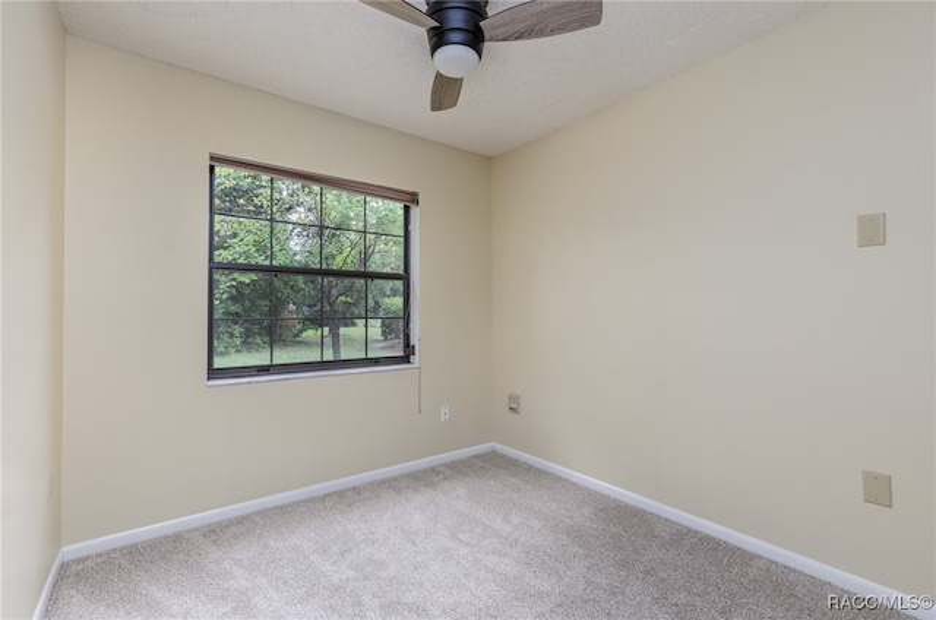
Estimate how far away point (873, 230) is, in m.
1.812
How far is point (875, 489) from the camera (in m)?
1.807
